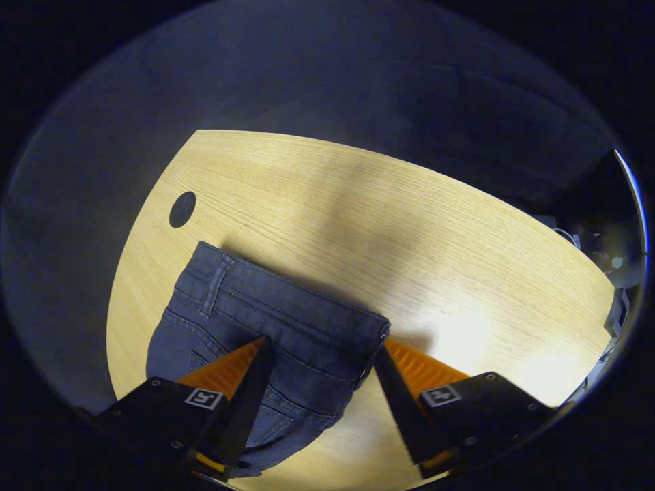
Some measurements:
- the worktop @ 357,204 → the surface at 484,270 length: 0.127 metres
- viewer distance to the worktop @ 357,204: 0.186 metres
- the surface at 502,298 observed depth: 0.133 metres
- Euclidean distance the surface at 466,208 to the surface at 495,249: 0.049 metres
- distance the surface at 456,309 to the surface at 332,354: 0.101 metres
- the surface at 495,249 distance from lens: 0.147 metres
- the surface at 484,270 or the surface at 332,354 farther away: the surface at 484,270
